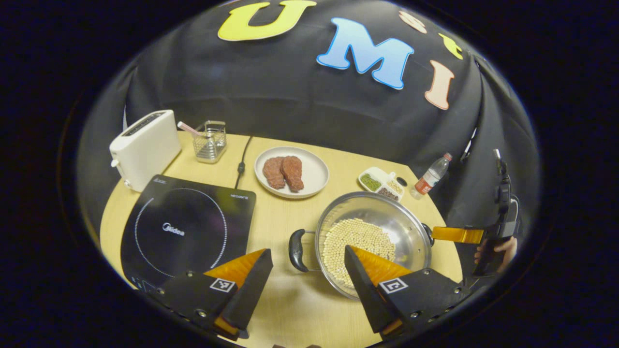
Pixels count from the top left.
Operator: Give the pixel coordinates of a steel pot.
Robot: (382,212)
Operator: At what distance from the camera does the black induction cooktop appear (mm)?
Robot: roughly 201 mm
